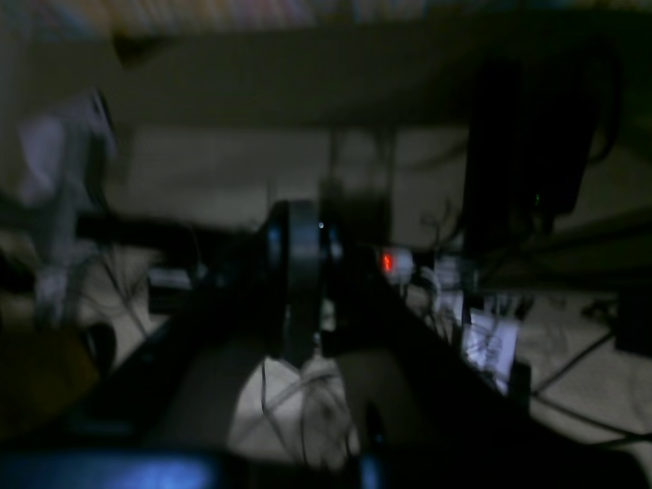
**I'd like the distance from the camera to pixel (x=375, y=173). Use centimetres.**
Approx. 74.6 cm

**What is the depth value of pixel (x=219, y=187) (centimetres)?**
Approx. 79.1 cm

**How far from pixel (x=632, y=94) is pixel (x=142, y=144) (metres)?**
Approx. 0.976 m

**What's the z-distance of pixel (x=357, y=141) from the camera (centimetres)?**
Approx. 76.1 cm

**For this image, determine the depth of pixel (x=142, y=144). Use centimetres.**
Approx. 81.8 cm

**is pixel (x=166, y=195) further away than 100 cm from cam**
No

